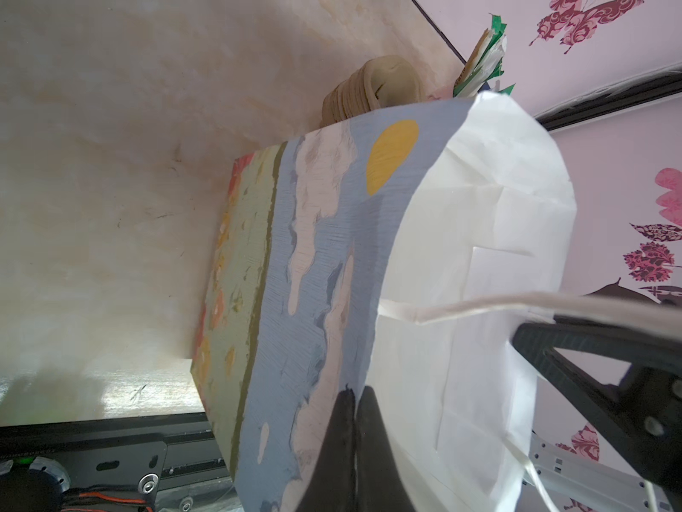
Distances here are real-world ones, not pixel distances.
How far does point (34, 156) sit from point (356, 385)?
0.327 meters

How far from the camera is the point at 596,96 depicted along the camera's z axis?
748 mm

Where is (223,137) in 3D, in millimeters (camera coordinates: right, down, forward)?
(-136, -130, 335)

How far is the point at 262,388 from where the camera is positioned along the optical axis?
0.474 feet

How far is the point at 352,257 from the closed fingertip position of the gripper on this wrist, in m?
0.047

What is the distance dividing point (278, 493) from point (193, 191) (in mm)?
285

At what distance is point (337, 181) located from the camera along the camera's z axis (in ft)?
0.393

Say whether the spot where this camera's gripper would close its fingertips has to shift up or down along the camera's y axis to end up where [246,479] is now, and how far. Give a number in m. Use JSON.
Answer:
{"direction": "down", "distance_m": 0.054}

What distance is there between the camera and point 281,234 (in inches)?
6.10

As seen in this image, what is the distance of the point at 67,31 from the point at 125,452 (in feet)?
1.190

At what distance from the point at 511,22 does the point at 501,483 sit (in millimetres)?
812

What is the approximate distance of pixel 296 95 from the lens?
0.391 metres

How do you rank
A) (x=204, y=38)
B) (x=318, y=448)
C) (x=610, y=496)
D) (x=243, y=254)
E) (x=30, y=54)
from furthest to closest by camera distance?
(x=610, y=496) → (x=204, y=38) → (x=30, y=54) → (x=243, y=254) → (x=318, y=448)

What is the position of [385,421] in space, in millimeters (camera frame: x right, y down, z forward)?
(30, 103, 193)

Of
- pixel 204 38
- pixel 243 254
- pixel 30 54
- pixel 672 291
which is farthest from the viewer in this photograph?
pixel 672 291

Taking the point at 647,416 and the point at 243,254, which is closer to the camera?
the point at 647,416

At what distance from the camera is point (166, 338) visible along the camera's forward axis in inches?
11.98

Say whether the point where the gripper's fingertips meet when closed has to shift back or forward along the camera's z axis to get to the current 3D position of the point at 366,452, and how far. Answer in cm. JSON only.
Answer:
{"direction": "back", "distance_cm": 2.8}

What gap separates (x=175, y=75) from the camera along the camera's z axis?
1.003 feet

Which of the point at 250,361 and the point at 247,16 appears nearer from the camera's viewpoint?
the point at 250,361

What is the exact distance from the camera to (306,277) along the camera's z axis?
0.413ft

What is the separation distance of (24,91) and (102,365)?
228 millimetres

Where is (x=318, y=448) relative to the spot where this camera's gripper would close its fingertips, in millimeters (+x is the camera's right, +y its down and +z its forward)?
(-11, 16, 7)

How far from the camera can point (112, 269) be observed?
0.278m

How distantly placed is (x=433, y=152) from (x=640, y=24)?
2.918ft

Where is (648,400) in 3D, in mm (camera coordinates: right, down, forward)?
(149, 65, 135)
